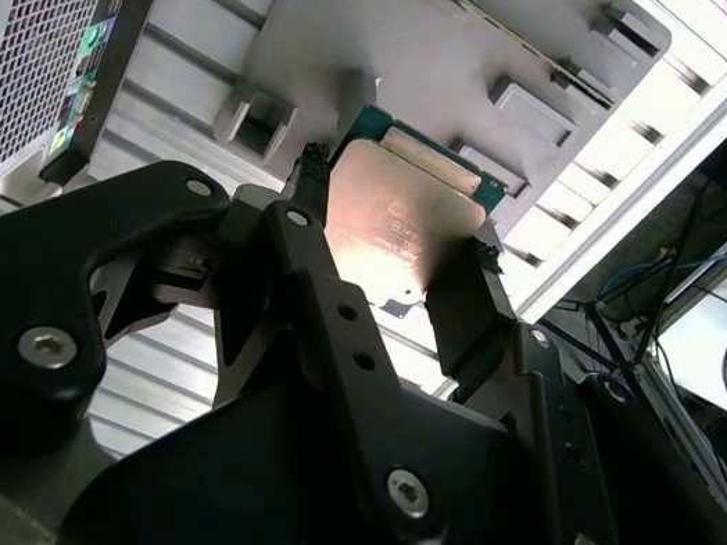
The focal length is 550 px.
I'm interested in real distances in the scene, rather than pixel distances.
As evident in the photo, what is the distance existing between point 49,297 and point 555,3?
333 mm

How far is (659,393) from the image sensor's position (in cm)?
115.3

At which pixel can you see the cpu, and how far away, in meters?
[401, 228], 0.146 meters

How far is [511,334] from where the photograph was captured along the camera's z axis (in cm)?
12.1

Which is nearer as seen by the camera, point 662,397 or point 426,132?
point 426,132

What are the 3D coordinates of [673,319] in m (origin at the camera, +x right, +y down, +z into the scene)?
(0.761, 0.115, 1.363)

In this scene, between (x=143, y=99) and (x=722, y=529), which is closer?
(x=722, y=529)

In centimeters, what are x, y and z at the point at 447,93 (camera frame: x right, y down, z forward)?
(5.3, -11.3, 34.7)

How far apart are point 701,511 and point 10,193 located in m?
0.336

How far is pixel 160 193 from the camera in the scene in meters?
0.097

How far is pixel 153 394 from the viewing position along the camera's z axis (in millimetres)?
507

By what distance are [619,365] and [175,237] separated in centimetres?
123.0

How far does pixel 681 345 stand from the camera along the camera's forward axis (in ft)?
4.652

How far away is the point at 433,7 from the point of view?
0.319 meters

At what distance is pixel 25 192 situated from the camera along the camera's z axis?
0.307 meters

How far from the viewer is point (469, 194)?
0.142m

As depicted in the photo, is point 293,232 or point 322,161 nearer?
point 293,232

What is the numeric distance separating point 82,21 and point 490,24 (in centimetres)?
22.4
